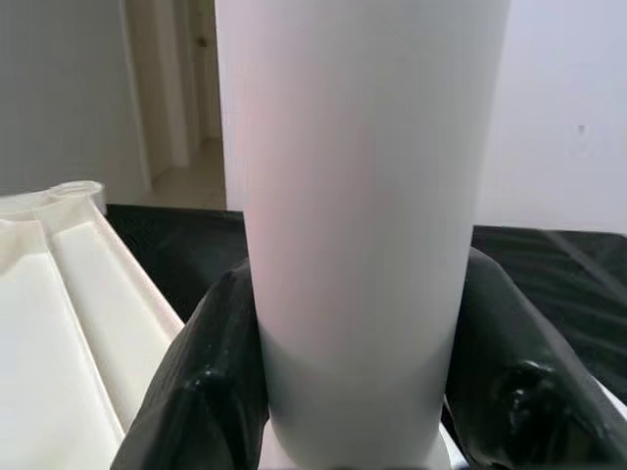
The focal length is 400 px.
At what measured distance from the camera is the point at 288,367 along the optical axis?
65 mm

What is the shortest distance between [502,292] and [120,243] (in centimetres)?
39.5

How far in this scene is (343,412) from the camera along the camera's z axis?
0.064m

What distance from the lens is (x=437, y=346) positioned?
0.063 meters

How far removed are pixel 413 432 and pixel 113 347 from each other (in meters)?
0.247

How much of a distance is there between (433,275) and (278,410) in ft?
0.121

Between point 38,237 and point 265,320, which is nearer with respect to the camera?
point 265,320

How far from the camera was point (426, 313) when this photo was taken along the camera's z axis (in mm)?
59

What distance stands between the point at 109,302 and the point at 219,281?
11.23 inches

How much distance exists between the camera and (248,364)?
0.200ft

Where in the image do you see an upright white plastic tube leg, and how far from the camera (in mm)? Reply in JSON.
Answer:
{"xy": [358, 197], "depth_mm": 53}

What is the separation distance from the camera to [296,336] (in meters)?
0.061

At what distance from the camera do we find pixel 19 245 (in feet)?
1.265

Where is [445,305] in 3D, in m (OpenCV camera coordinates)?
(0.020, 0.012, 0.061)

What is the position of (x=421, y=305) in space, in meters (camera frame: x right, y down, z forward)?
(0.016, 0.011, 0.058)

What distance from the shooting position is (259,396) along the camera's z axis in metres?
0.066

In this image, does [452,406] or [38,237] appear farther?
[38,237]
